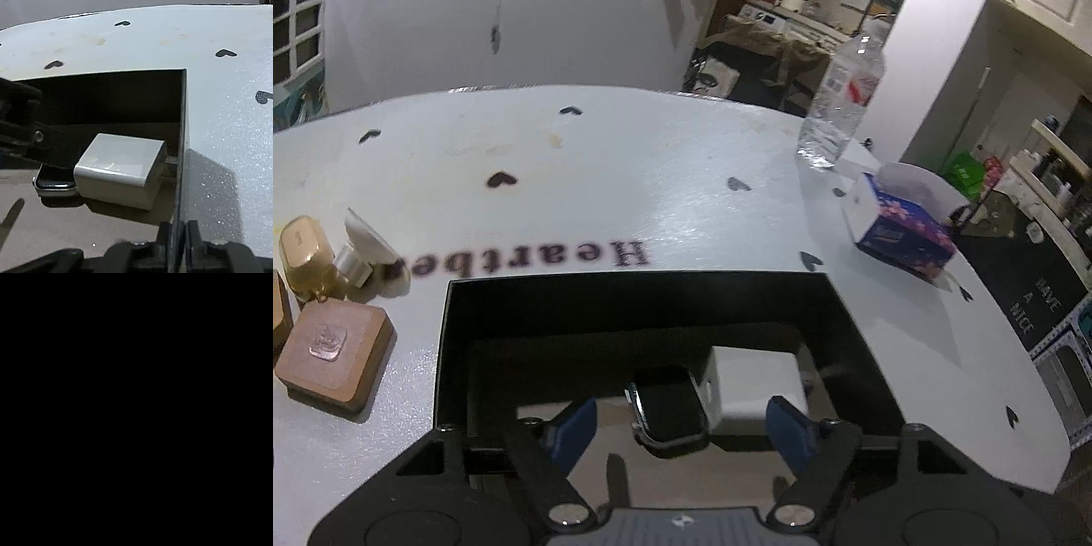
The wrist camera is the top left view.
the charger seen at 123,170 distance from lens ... 7.6 in
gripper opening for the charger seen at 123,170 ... 2.2 in
